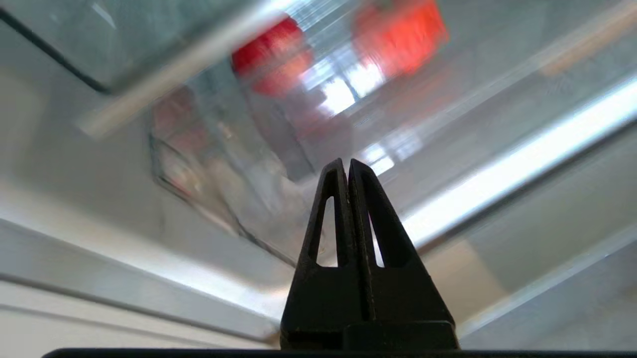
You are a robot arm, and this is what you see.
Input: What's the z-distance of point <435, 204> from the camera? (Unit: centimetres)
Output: 25.7 centimetres.
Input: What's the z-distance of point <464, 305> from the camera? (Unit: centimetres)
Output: 23.8 centimetres.
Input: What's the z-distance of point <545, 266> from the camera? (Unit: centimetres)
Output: 23.1 centimetres.
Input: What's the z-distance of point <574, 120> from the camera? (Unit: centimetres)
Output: 24.5 centimetres.
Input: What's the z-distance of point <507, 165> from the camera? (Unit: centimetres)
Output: 25.3 centimetres.
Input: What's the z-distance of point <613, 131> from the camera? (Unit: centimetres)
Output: 25.8 centimetres.
